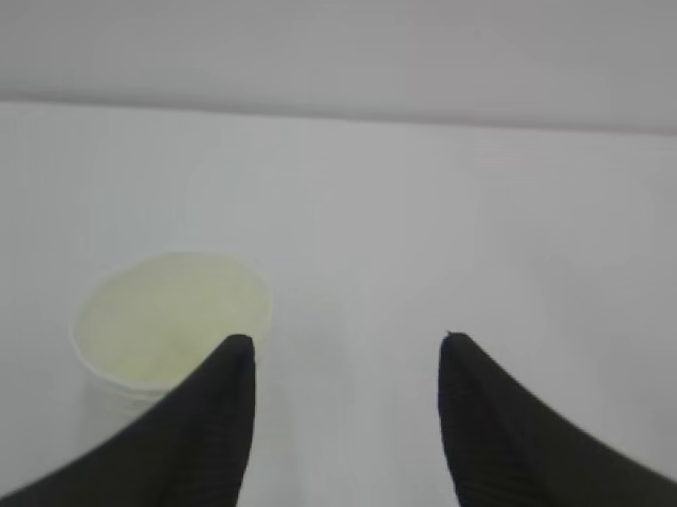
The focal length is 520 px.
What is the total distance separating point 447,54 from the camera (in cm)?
53.8

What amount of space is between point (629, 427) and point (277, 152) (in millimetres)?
331

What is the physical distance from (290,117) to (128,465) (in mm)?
478

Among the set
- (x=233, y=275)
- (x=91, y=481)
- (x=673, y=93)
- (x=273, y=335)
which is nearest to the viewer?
(x=91, y=481)

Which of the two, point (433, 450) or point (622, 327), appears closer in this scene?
point (433, 450)

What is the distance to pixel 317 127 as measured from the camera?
0.514 m

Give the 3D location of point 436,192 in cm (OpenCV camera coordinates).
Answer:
(8.3, -3.7, 44.0)

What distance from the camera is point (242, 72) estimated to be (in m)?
0.528

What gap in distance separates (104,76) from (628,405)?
20.27 inches

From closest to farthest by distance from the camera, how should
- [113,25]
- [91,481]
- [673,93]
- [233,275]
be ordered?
[91,481] → [233,275] → [113,25] → [673,93]

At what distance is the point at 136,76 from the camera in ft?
1.704

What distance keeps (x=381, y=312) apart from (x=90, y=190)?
9.13 inches

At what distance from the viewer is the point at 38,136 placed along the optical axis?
0.436 meters

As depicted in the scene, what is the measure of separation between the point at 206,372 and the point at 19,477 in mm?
175

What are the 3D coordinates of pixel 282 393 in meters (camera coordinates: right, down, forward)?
(-0.028, 0.080, 0.264)

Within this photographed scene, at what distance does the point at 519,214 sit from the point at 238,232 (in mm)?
227

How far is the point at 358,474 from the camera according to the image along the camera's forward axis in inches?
9.23

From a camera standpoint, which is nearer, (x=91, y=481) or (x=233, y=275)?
(x=91, y=481)

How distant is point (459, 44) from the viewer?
53.2 centimetres

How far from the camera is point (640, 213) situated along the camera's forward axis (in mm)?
451

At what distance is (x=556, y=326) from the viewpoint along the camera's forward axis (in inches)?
12.84

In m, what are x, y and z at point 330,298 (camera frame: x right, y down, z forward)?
(-0.005, 0.039, 0.323)
